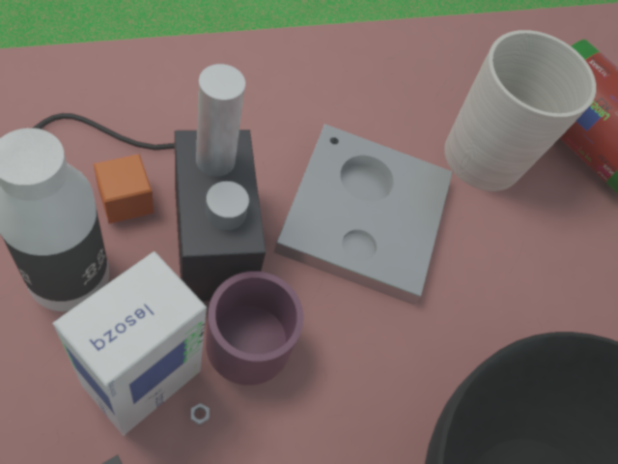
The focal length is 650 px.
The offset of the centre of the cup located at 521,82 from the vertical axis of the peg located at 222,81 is 211 mm.
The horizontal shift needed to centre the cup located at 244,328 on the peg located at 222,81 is 90 mm.
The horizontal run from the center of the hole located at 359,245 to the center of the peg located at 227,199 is 89 mm.
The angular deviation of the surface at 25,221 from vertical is 23 degrees.
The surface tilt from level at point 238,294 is 90 degrees.
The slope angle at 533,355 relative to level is 78 degrees.
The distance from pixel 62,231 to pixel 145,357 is 76 mm.
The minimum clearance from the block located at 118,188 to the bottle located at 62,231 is 17 mm.
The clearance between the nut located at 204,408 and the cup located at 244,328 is 20 mm.
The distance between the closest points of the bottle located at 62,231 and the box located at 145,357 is 37 mm.
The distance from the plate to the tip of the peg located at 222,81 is 66 mm.
